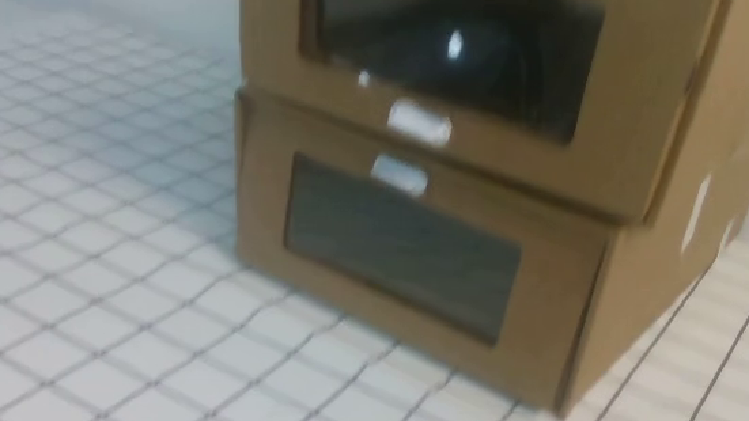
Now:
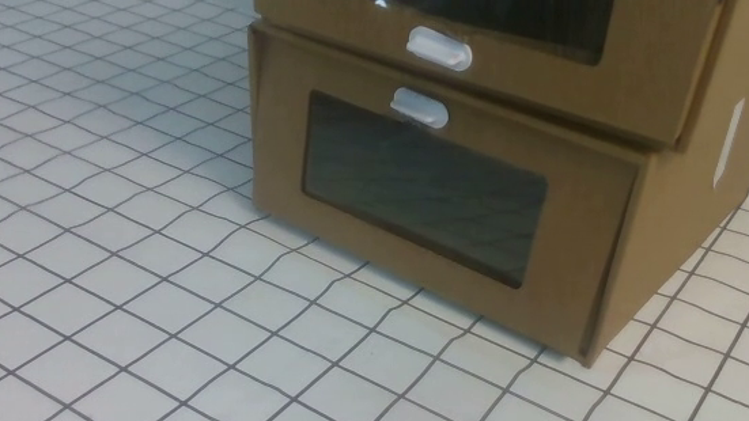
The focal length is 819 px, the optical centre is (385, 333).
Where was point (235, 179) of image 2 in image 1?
[219, 231]
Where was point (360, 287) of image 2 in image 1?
[339, 339]
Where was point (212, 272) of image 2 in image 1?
[194, 322]
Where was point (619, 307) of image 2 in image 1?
[591, 365]
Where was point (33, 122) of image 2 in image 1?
[19, 168]
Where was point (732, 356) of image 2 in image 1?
[701, 412]
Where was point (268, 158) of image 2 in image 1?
[252, 211]
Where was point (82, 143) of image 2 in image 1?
[67, 190]
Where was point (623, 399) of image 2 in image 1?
out of view
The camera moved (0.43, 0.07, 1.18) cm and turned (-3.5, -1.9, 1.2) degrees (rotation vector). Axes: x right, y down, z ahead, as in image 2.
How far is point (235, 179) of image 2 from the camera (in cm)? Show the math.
Same point in image 1: (219, 231)
Lens distortion: small
Without the rotation = (219, 231) rotated by (3.5, 1.9, -1.2) degrees = (243, 184)
Disparity in x = 243 - 235 = 8 px, too small to triangulate
Depth by eye ≈ 68.1 cm
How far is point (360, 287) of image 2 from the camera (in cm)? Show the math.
Same point in image 1: (339, 339)
Lens distortion: small
Without the rotation = (339, 339) rotated by (3.5, 1.9, -1.2) degrees = (366, 290)
Disparity in x = 366 - 360 = 6 px, too small to triangulate
Depth by eye ≈ 56.7 cm
